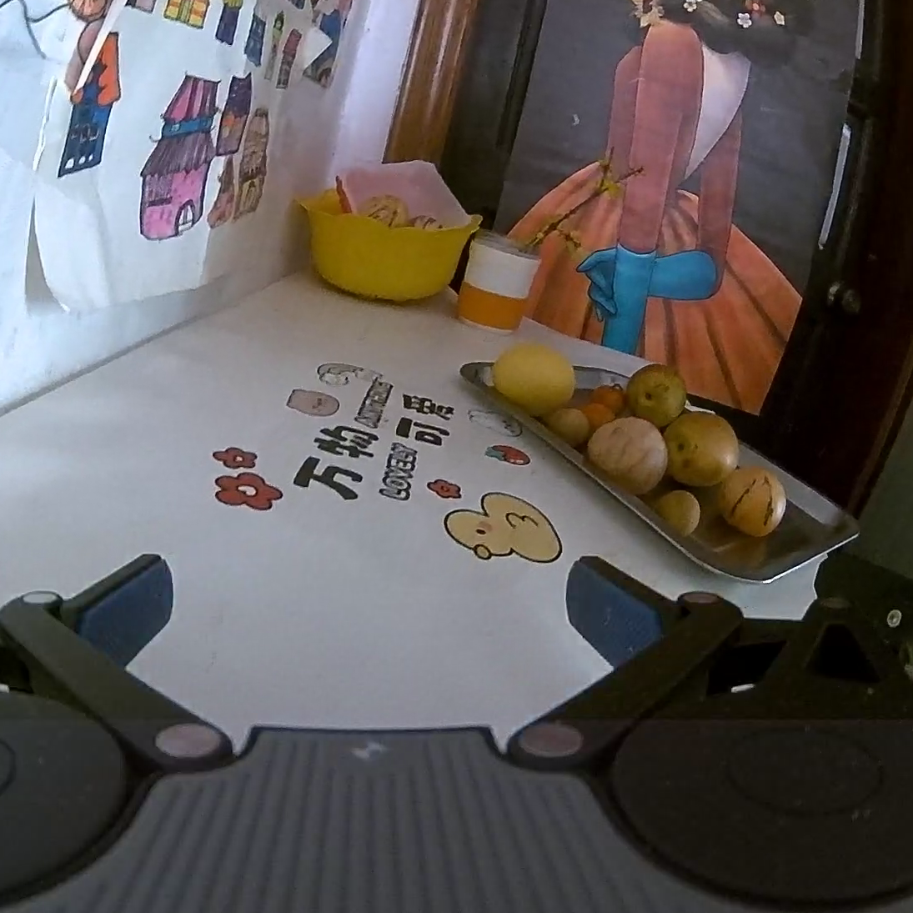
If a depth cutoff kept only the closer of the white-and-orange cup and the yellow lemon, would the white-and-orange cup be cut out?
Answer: yes
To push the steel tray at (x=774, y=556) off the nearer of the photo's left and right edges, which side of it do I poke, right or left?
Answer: left
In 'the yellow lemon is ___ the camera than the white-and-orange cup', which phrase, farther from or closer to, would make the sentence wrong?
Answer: farther from
